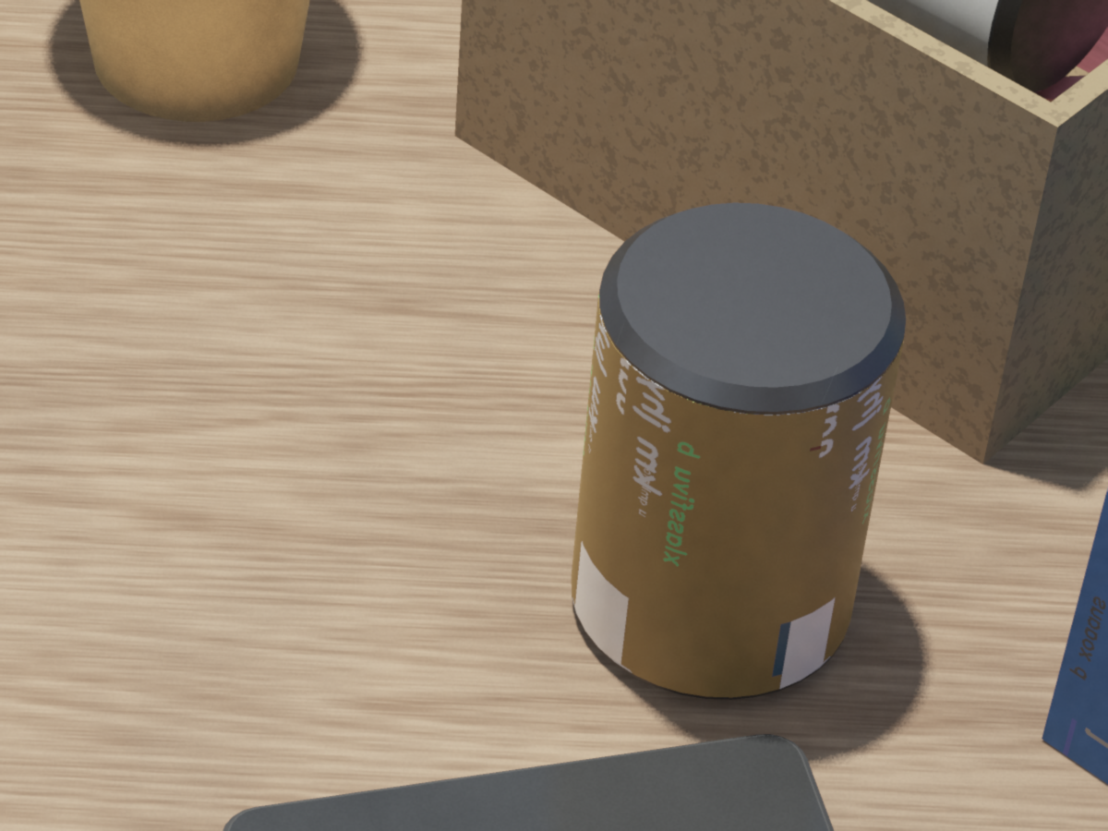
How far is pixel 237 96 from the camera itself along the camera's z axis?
3.140ft

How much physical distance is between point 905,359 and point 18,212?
26.3cm

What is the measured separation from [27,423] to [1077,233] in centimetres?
28.9

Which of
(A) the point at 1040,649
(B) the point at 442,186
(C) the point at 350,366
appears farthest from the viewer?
(B) the point at 442,186

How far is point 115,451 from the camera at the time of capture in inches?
33.76

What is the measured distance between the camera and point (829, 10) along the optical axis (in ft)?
2.710

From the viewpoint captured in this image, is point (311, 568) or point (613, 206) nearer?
point (311, 568)

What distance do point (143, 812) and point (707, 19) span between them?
26.5 cm

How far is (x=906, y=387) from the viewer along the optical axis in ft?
2.889

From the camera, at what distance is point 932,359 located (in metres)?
0.867

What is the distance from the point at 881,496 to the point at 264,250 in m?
0.196

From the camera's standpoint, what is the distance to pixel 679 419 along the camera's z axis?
29.10 inches

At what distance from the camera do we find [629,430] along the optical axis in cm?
75.4

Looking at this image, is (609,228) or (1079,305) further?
(609,228)

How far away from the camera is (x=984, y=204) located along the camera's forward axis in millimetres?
823

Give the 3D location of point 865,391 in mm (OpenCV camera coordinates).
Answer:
(73, -6, 741)

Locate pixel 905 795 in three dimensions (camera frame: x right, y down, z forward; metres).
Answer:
(0.088, 0.095, 0.788)

